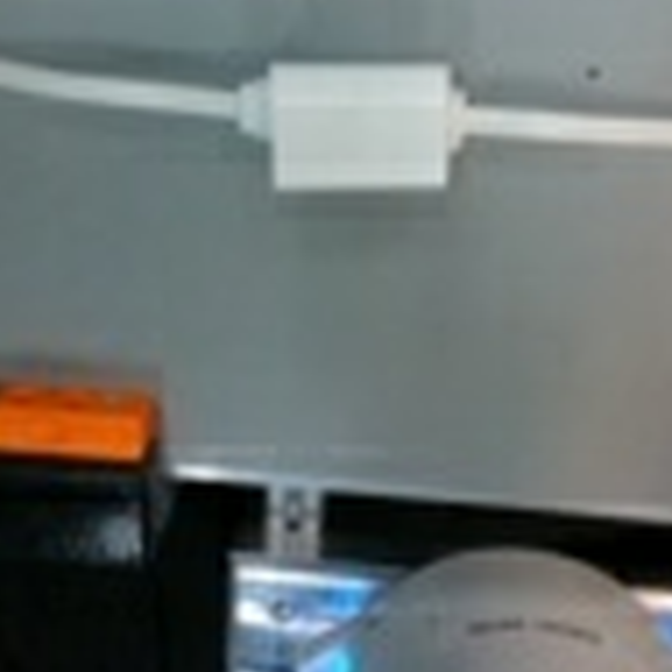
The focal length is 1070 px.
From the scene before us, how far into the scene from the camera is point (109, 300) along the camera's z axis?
31.5 centimetres

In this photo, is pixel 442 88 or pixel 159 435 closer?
pixel 442 88

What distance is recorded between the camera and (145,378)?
0.323 meters

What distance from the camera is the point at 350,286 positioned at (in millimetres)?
305

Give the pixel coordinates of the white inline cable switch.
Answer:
(364, 123)

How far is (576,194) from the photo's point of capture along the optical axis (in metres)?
0.289

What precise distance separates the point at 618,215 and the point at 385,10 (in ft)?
0.273

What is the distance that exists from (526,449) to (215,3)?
153 millimetres

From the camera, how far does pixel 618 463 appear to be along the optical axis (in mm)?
317

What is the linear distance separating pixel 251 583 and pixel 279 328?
202 millimetres

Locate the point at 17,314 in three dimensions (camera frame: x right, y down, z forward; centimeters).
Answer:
(-9.2, -0.6, 31.9)

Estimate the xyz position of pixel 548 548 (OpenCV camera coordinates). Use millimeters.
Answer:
(89, 90, 448)

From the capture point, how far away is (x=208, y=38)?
0.284 meters

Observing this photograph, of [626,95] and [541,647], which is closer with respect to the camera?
[626,95]

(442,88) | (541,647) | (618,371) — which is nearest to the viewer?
(442,88)

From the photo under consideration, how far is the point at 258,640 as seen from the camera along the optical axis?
48.5 centimetres

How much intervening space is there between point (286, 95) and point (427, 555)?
0.835 ft

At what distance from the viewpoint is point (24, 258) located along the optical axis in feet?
1.025
